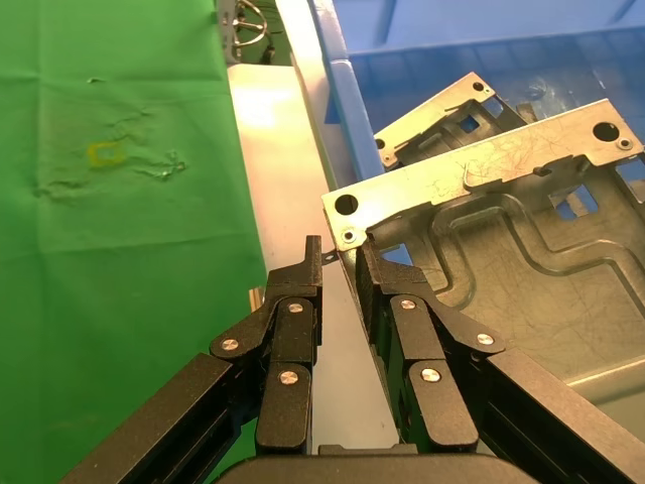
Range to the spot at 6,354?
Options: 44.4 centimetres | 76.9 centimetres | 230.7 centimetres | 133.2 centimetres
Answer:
44.4 centimetres
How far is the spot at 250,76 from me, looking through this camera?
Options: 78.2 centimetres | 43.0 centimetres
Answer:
78.2 centimetres
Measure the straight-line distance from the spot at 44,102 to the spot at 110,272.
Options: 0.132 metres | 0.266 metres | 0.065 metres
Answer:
0.266 metres
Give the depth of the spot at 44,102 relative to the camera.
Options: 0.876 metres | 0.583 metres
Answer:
0.583 metres
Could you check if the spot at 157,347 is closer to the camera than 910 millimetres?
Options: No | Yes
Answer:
Yes
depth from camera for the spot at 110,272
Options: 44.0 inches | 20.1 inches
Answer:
20.1 inches
